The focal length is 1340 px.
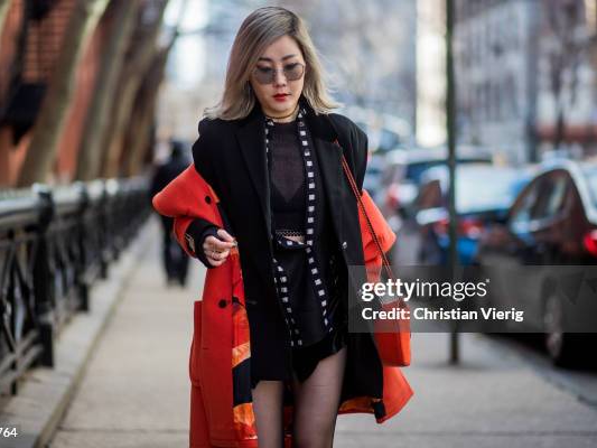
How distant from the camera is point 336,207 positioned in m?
4.14

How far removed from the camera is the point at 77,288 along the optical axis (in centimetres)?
1208

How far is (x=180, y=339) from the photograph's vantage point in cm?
1132

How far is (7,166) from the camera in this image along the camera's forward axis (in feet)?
81.5

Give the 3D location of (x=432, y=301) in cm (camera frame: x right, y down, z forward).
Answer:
(55, 32, 555)

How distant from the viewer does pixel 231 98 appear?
4.25 meters

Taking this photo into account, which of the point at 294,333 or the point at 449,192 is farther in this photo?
the point at 449,192

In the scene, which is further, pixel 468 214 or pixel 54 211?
pixel 468 214

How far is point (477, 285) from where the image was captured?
6969 millimetres

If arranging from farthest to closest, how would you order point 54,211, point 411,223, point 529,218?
point 411,223
point 529,218
point 54,211

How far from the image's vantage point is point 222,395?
13.2ft

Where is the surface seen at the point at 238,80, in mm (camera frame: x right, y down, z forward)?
(-190, -451, 4213)

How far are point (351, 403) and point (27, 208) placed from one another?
4109mm

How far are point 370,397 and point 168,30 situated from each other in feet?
110

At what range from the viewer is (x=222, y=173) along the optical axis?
4.16 m

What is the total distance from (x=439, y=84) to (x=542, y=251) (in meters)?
66.8

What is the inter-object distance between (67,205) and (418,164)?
1087cm

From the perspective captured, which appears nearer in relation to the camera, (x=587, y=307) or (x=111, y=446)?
(x=111, y=446)

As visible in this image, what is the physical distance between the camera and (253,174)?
4085 millimetres

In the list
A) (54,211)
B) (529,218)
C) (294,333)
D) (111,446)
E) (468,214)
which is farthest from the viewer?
(468,214)

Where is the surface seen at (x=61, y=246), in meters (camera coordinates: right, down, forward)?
(-1.88, 0.18, 10.62)

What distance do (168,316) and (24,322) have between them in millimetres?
5299

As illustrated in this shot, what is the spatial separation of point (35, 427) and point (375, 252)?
2924 millimetres
